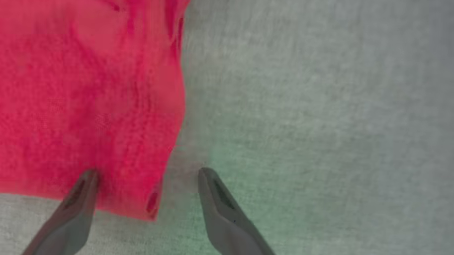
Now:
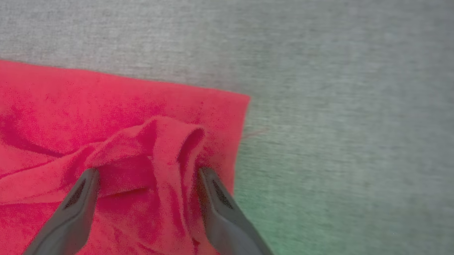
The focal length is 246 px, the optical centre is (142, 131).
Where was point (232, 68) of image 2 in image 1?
[223, 143]
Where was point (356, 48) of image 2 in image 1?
[339, 134]
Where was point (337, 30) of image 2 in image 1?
[327, 113]
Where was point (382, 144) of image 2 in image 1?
[340, 224]
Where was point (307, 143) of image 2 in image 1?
[280, 221]
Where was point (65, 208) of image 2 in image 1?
on the gripper
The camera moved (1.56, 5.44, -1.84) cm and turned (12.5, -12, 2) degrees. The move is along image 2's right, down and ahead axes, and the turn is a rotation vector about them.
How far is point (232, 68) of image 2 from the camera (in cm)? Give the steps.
Same point in image 1: (223, 143)
Lens distortion: small
Corrected for the turn = (223, 143) rotated by (-12.5, 12, -2) degrees = (291, 198)
Shift in y = 198 − 68 = 130 px
Pixels from centre = 198 − 131 = 67 px
Depth = (focal length × move down − pixels from centre × move ahead) ÷ shift = (246 × 5.44 − 67 × (-1.84)) ÷ 130 = (1338.24 − (-123.28)) ÷ 130 = 1461.52 ÷ 130 = 11.2 cm
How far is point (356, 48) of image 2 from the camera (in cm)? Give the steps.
Same point in image 1: (339, 134)
Lens distortion: too large to triangulate
Depth by eye ≈ 10.2 cm
